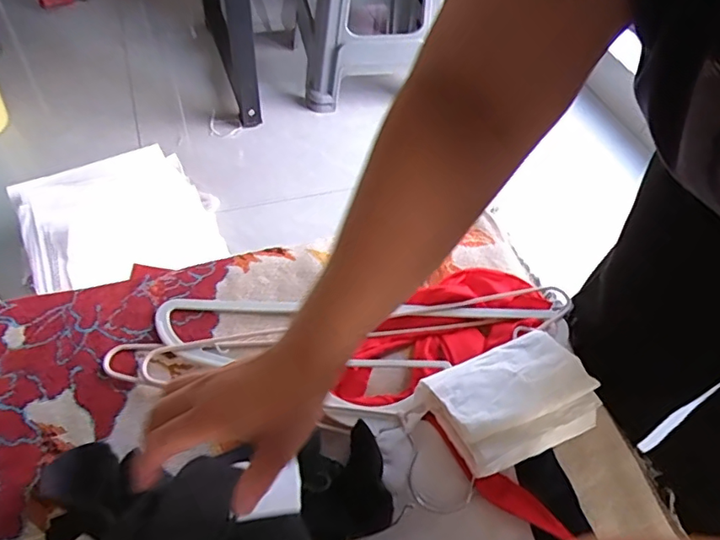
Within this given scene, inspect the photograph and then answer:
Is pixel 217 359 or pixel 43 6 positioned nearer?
pixel 217 359

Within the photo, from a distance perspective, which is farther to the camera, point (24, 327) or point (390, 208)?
point (24, 327)

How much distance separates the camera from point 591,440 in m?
0.504

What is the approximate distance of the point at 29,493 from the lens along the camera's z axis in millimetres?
423

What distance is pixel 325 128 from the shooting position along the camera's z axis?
145.3 cm

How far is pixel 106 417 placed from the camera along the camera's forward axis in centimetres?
45.9

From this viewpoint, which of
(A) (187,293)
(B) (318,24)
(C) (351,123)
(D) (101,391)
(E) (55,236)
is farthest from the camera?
(C) (351,123)

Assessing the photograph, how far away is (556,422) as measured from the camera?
17.85 inches

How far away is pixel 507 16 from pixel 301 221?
991 mm

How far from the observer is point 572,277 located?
3.066 feet

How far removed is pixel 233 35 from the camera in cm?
114.2

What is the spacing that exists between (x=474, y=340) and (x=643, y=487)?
7.87 inches

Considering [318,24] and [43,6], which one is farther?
[43,6]

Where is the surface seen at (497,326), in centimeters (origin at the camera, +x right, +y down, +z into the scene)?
(13.8, 5.7, 53.8)

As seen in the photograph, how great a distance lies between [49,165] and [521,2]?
1.441 m

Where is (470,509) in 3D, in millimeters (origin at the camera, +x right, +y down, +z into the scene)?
(89, 192, 429)

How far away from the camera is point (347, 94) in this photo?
4.628 feet

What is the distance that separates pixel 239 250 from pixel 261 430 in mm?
862

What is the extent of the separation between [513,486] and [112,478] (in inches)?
12.31

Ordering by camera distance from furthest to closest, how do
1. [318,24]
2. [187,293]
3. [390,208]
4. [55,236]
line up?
1. [318,24]
2. [55,236]
3. [187,293]
4. [390,208]

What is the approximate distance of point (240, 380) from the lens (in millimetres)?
332

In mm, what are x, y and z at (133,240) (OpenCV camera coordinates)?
(-462, -61, 1089)

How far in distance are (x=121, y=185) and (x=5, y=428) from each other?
0.741m
